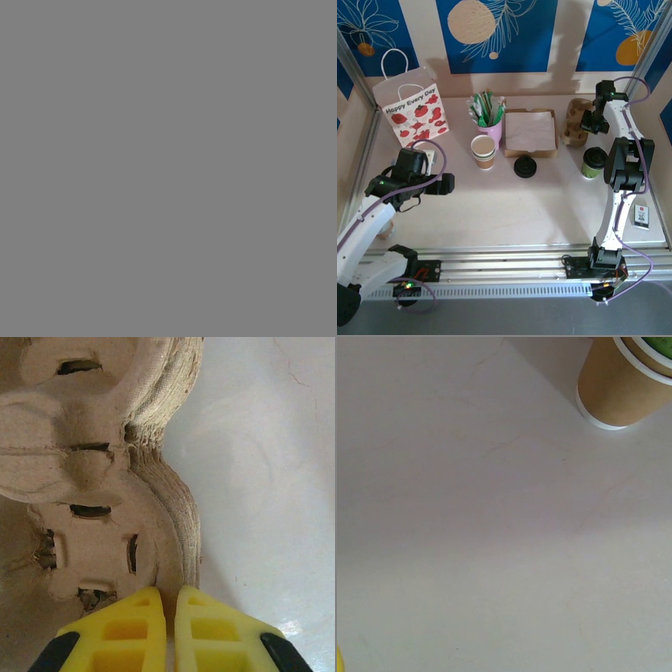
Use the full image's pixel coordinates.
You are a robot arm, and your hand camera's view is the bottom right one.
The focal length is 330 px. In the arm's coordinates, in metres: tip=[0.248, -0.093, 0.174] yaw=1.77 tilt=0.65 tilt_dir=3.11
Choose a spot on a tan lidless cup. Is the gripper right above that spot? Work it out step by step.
Tan lidless cup: pixel (630, 389)
Spot straight below the gripper: (472, 617)
Offset right in the image ≈ 0.098 m
Offset up in the image ≈ 0.148 m
Image right, in the arm's axes = (cos(yaw), sin(yaw)) = (cos(1.77), sin(1.77)) = (-0.198, 0.980)
Image up, in the arm's axes = (-sin(yaw), cos(yaw)) = (-0.980, -0.198)
Move = offset right × image right + offset up × image up = 0.098 × (-0.198, 0.980) + 0.148 × (-0.980, -0.198) = (-0.164, 0.067) m
Goal = tip + move = (0.248, -0.093) + (-0.164, 0.067) = (0.084, -0.026) m
Distance to move = √((-0.164)² + 0.067²) = 0.177 m
Lined up (within 0.02 m)? 0.177 ≥ 0.02, so no
